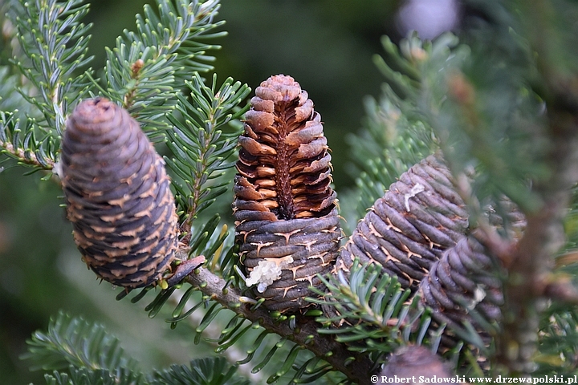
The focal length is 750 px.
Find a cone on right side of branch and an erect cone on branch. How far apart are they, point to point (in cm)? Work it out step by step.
Cone on right side of branch: pixel (409, 224), depth ≈ 19.5 cm
Erect cone on branch: pixel (285, 196), depth ≈ 20.2 cm
Gap across the image ≈ 3.3 cm
Depth gap = 20.2 - 19.5 = 0.7 cm
Total distance = √(gap across the image² + depth gap²) = √(3.3² + 0.7²) = 3.4 cm
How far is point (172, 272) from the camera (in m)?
0.196
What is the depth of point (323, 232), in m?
0.203
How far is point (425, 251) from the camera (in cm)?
19.4
